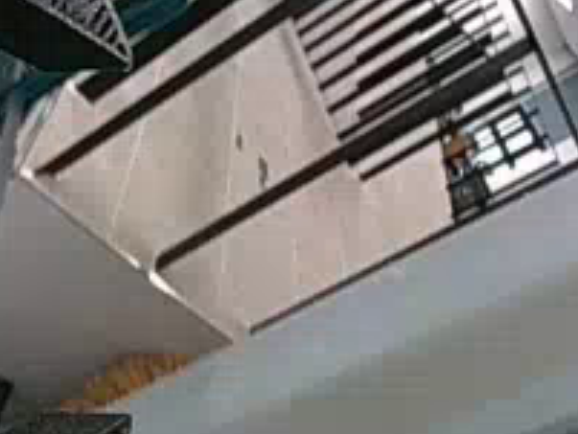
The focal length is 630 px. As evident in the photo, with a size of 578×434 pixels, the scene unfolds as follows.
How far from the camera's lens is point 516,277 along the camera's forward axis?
19.6 cm

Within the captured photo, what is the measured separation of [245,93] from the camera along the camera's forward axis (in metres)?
2.24

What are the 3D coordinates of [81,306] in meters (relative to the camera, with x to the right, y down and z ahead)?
(-0.387, 0.170, 1.223)

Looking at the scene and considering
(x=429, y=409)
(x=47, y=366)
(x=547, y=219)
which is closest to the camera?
(x=547, y=219)

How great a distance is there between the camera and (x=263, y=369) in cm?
23.9

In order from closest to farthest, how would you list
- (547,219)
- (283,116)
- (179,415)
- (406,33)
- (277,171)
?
1. (547,219)
2. (179,415)
3. (277,171)
4. (283,116)
5. (406,33)

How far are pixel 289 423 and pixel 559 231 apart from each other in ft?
0.39

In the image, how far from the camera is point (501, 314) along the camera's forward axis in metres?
0.20

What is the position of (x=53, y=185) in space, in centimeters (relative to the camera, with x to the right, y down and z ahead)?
(-40.1, -5.4, 112.6)

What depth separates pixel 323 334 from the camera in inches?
9.12

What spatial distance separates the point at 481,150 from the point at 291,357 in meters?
4.52

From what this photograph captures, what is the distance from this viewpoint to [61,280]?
1.18 metres

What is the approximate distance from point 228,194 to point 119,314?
1.825 ft

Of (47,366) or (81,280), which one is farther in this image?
(47,366)

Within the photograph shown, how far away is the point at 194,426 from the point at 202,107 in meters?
1.67

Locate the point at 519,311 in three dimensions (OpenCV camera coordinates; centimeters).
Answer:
(7.5, 3.1, 19.6)

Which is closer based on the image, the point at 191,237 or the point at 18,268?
the point at 18,268

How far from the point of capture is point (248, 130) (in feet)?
6.83

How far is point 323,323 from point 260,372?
31 mm

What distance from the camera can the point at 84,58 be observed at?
16.3 cm

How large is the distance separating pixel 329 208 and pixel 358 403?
214.5 centimetres

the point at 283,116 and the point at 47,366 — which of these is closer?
the point at 47,366

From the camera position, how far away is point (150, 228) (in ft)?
4.29
